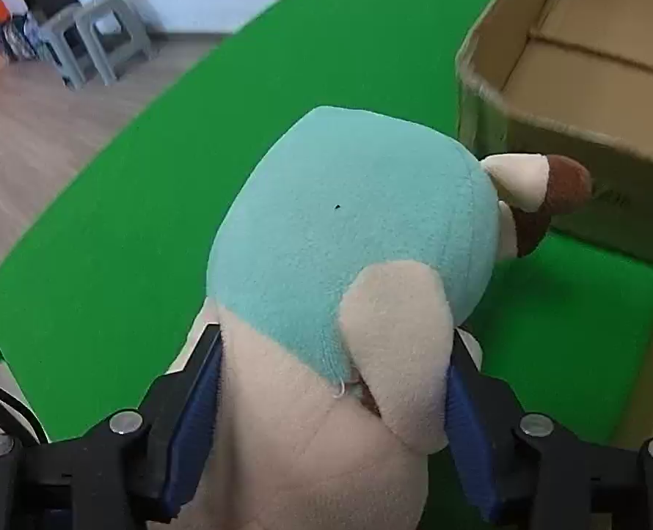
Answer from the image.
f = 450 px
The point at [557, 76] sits 10.5 in from the camera.
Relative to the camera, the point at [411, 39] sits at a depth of 14.7 in.
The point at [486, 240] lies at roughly 5.0 in from the camera.
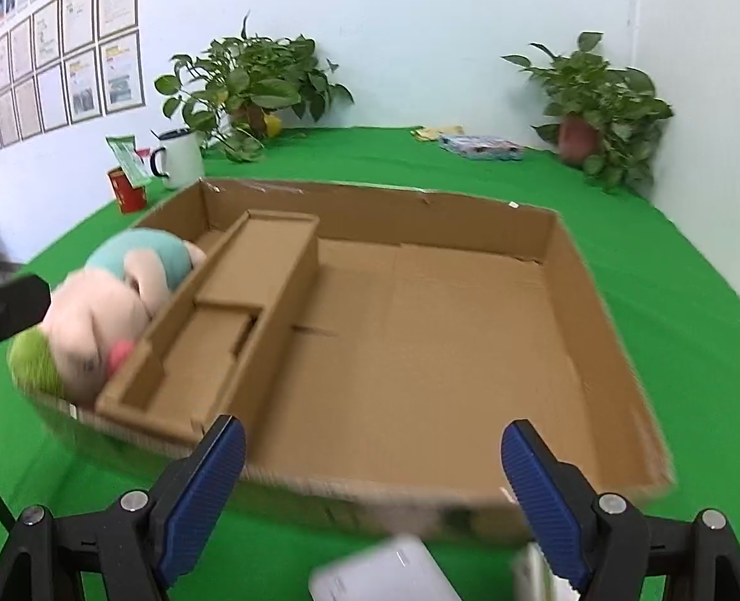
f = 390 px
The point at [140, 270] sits 9.8 in from the camera.
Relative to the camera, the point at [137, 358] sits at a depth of 8.4 in.
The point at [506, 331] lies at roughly 13.3 in from the camera.
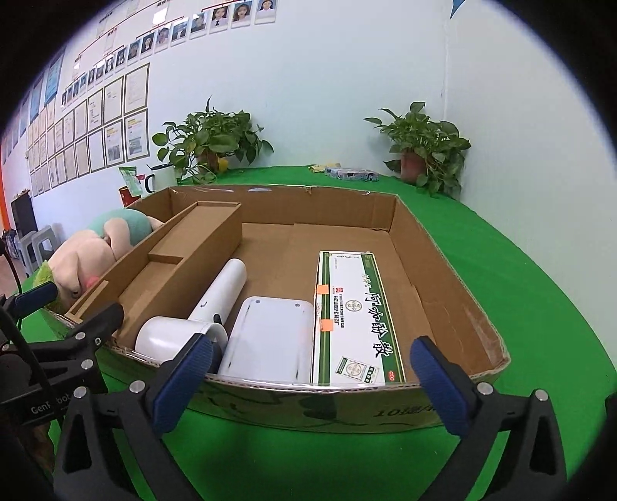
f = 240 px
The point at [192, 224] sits 10.9 in from the camera.
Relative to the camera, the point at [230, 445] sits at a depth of 4.7 in.
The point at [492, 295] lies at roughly 10.7 in from the camera.
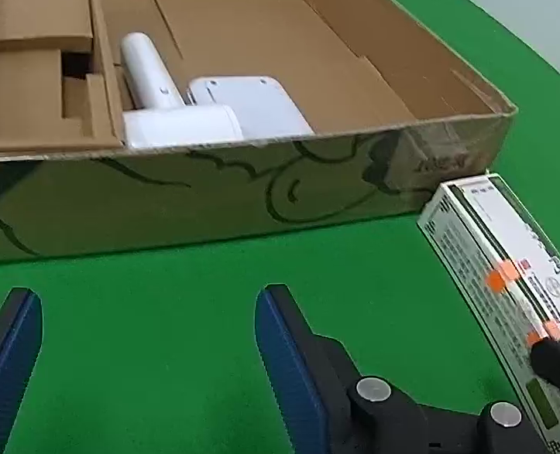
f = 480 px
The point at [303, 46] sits 16.2 in from the camera.
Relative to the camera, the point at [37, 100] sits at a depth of 9.0 in.
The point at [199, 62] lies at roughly 14.0 in from the camera.
